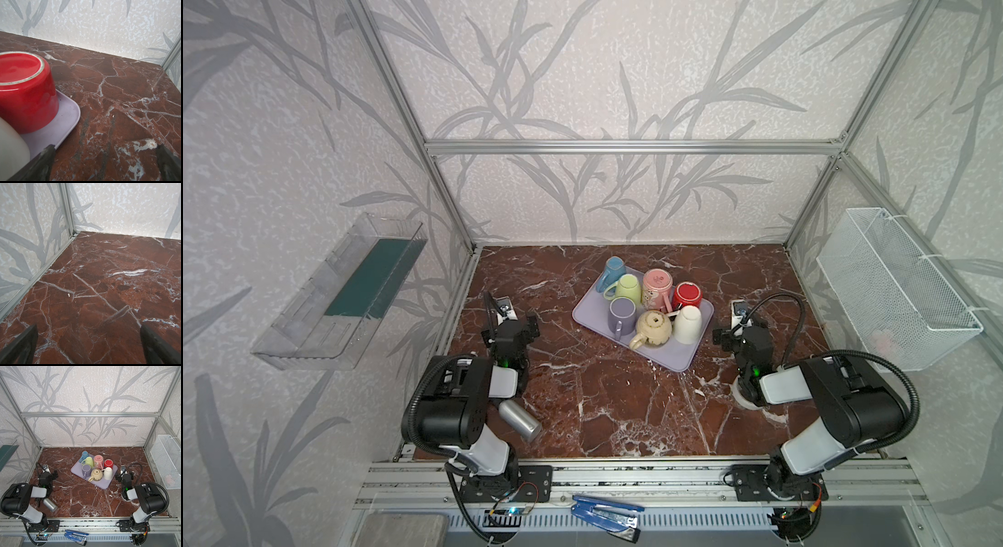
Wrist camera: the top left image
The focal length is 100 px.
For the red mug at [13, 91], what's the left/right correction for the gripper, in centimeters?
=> My estimate is 9.6 centimeters left.
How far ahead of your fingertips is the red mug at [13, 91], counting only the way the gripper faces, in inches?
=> 1.5 inches or so.
